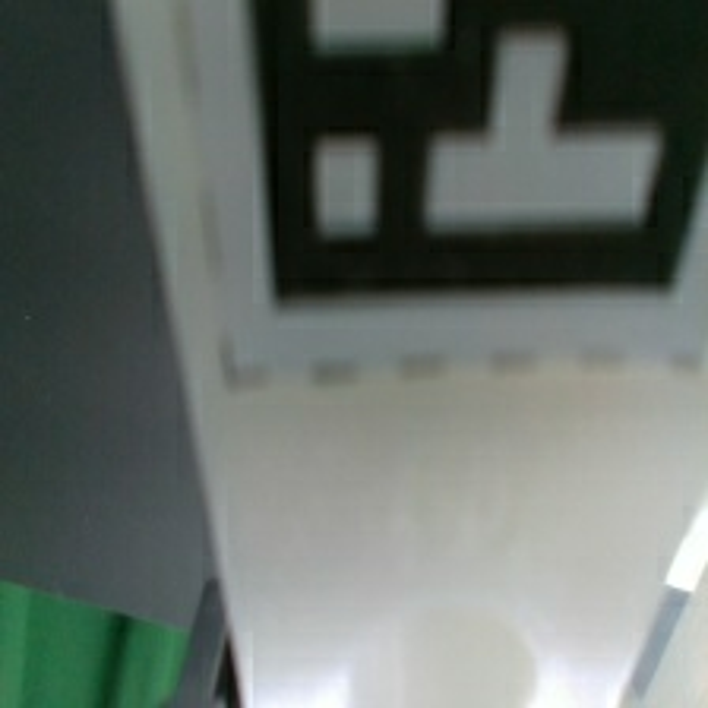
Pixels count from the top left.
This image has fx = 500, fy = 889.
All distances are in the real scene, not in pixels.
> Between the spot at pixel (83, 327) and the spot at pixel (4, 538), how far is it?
about 13.4 centimetres
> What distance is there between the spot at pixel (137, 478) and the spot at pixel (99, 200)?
about 10.1 centimetres
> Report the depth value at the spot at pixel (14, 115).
about 18.5 centimetres
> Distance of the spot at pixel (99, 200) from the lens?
about 19.8 centimetres
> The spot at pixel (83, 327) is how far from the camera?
about 22.5 centimetres
